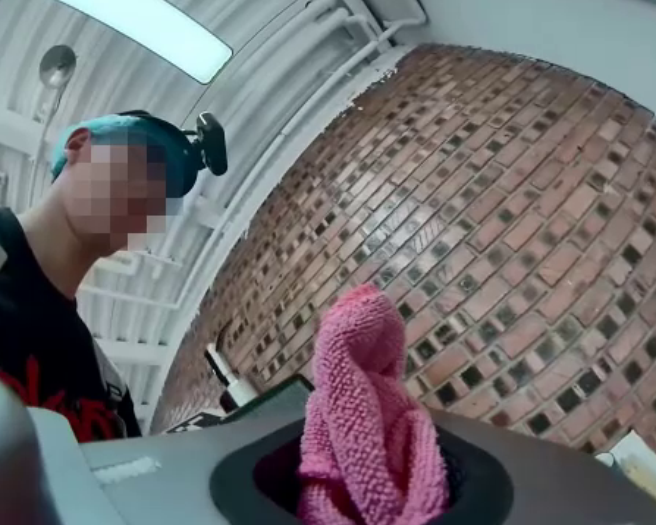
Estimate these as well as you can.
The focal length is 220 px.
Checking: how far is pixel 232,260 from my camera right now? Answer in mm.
Maybe 1400 millimetres.
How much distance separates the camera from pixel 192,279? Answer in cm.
The camera is 150.5 centimetres from pixel 192,279.
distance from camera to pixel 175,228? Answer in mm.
Its depth is about 1356 millimetres.
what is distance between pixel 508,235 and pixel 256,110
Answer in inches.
Approximately 63.9 inches.
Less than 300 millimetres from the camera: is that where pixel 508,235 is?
no
